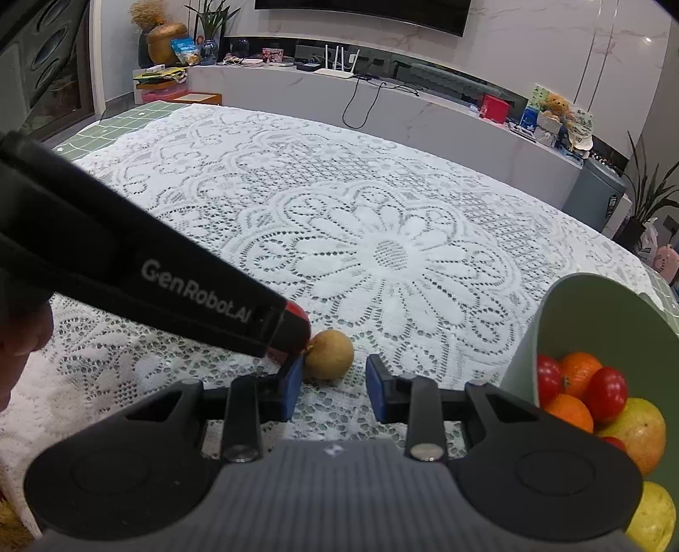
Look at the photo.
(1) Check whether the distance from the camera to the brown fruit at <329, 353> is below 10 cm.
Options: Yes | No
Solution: No
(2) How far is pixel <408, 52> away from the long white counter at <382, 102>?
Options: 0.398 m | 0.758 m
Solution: 0.398 m
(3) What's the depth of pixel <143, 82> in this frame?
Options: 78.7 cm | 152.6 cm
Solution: 152.6 cm
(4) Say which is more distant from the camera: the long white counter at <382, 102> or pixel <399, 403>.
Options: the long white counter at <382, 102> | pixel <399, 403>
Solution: the long white counter at <382, 102>
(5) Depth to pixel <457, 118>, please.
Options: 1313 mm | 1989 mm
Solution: 1313 mm
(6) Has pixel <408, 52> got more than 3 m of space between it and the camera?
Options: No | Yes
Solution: No
